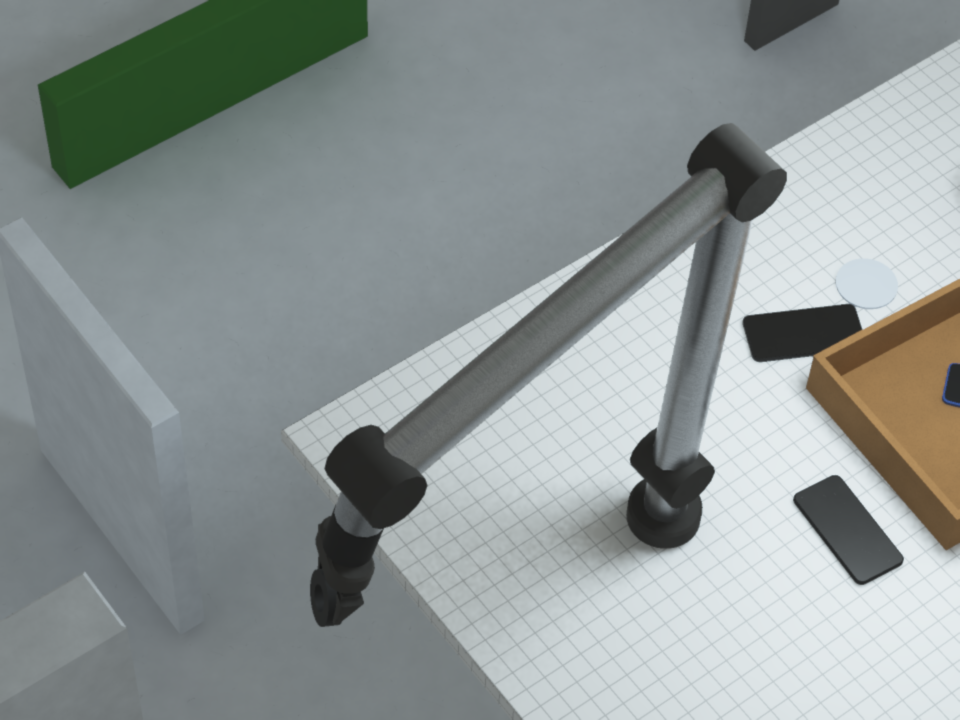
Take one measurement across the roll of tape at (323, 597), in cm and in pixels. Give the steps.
Real size ≈ 6.1 cm
Edges: (323, 572), (323, 626)
Size in the image = 626 - 572 = 54 px
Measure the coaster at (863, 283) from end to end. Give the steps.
Real size ≈ 8.5 cm
Edges: (836, 283), (897, 283)
Size in the image = 897 - 836 = 61 px
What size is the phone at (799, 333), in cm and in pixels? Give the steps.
Real size ≈ 16.0 cm
Edges: (747, 339), (861, 326)
Size in the image = √((861 - 747)² + (339 - 326)²) = 115 px
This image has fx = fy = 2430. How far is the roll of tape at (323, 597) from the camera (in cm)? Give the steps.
Depth = focal length · real size / size in the image = 2430 · 6.1 / 54 = 274.5 cm
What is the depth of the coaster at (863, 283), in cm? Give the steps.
Depth = focal length · real size / size in the image = 2430 · 8.5 / 61 = 338.6 cm
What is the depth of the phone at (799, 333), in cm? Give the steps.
Depth = focal length · real size / size in the image = 2430 · 16.0 / 115 = 338.1 cm
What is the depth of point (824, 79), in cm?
485.3
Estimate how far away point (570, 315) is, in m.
2.524
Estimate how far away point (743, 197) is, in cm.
256.2
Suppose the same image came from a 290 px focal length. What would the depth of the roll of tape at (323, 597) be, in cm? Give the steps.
Depth = focal length · real size / size in the image = 290 · 6.1 / 54 = 32.8 cm
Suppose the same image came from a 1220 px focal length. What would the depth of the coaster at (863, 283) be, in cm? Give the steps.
Depth = focal length · real size / size in the image = 1220 · 8.5 / 61 = 170.0 cm
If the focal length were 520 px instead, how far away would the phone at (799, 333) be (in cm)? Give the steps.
Depth = focal length · real size / size in the image = 520 · 16.0 / 115 = 72.3 cm
